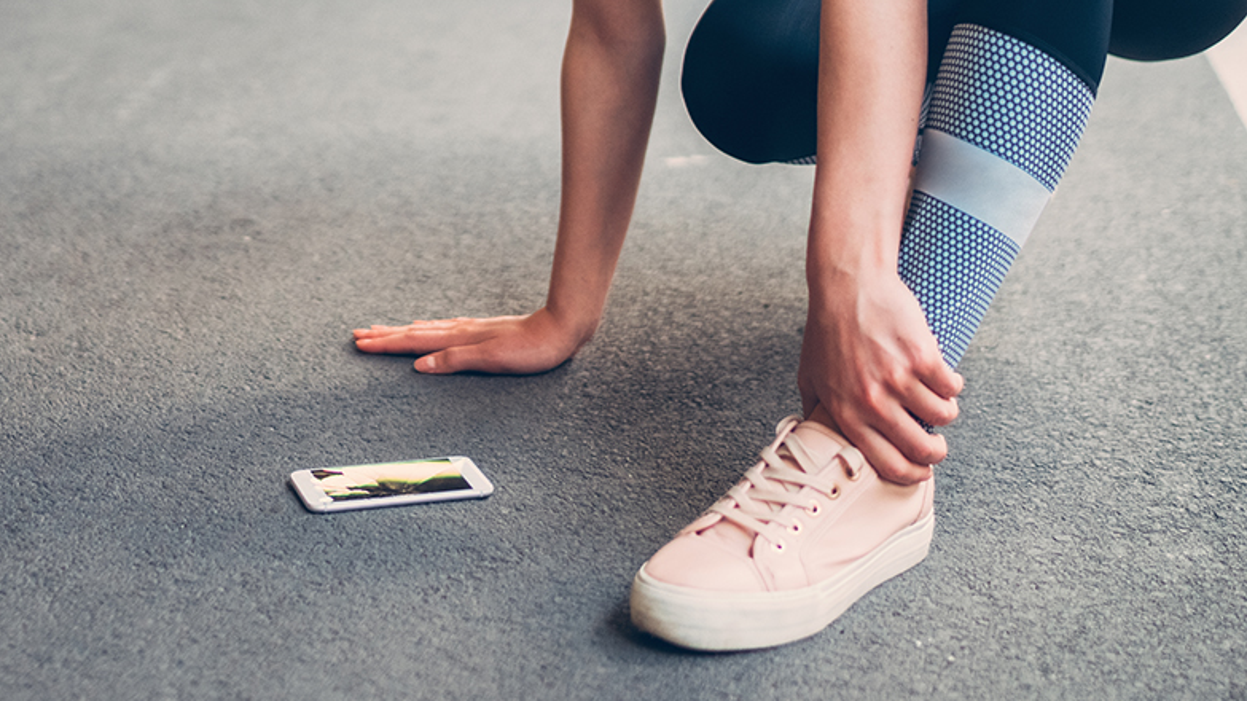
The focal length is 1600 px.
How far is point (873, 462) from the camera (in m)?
1.029
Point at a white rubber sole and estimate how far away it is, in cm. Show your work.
Pixel: (770, 609)
Edge pixels: (639, 626), (926, 556)
Apparent size = sqrt((926 - 639)**2 + (626 - 556)**2) = 295 px
Real size ~ 18.4 cm
Depth = focal length * real size / apparent size = 1600 * 18.4 / 295 = 99.8 cm
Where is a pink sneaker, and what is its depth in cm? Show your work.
Pixel: (784, 547)
Edge pixels: (631, 622), (934, 483)
Apparent size = sqrt((934 - 631)**2 + (622 - 483)**2) = 333 px
Real size ~ 21.3 cm
Depth = focal length * real size / apparent size = 1600 * 21.3 / 333 = 102.3 cm
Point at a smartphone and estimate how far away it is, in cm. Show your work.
Pixel: (389, 483)
Edge pixels: (295, 489), (486, 478)
Apparent size = sqrt((486 - 295)**2 + (489 - 478)**2) = 191 px
Real size ~ 14.0 cm
Depth = focal length * real size / apparent size = 1600 * 14.0 / 191 = 117.3 cm
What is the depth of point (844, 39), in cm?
99.9
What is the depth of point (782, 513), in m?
1.027
